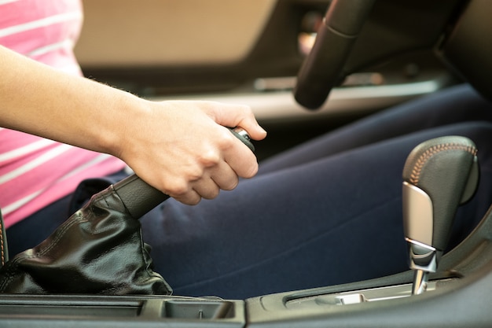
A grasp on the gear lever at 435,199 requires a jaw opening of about 0.054 m.
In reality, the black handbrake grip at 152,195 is 0.032 m wide.
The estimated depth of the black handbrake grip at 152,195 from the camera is 0.872 m.
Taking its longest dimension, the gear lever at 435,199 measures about 0.136 m.
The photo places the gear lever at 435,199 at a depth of 0.832 m.
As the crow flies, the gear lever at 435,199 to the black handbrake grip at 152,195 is 0.247 m.
